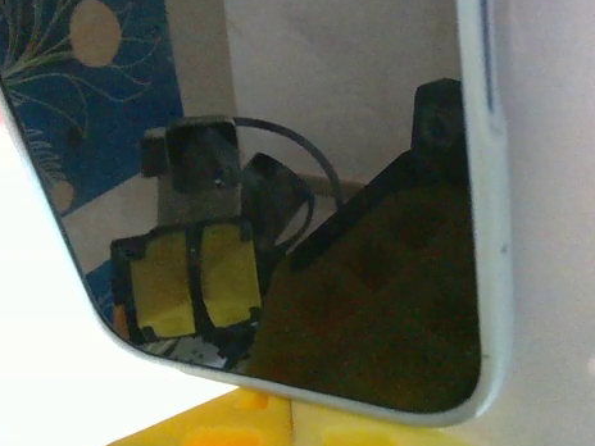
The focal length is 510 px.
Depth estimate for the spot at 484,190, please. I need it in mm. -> 58mm
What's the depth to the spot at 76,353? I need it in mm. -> 127mm
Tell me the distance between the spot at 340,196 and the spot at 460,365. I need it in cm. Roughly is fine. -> 3cm
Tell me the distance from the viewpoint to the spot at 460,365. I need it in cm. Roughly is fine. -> 7cm
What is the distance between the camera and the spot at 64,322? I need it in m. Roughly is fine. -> 0.12m
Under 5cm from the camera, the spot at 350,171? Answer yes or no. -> no
